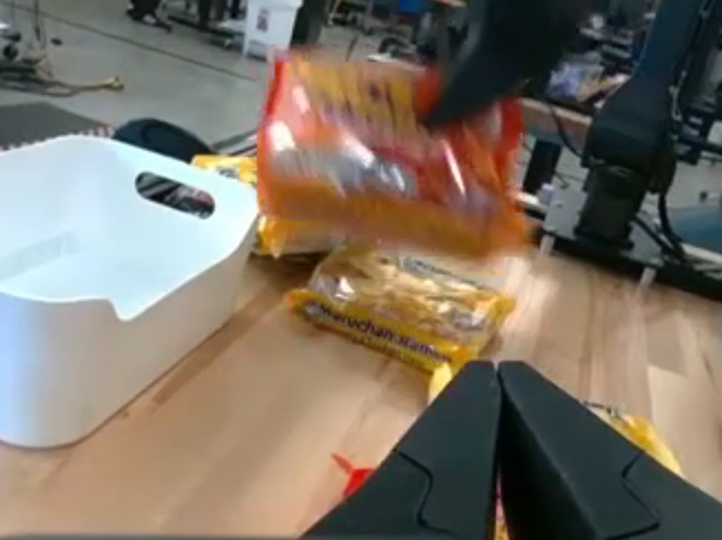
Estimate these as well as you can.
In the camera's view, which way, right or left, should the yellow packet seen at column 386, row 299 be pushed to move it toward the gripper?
right

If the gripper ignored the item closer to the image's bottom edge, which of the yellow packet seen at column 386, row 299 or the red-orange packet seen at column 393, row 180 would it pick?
the red-orange packet

